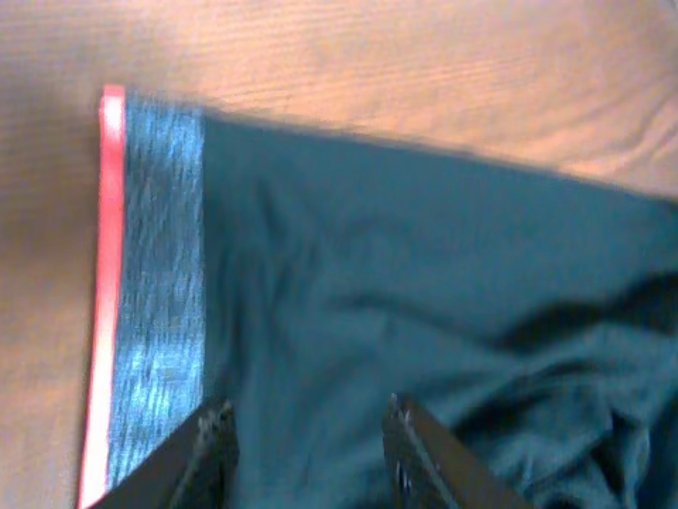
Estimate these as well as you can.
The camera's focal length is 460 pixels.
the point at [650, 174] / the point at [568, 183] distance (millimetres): 98
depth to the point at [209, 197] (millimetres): 232
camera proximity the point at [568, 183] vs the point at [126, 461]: point at [126, 461]
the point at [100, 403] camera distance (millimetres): 191
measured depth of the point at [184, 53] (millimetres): 248
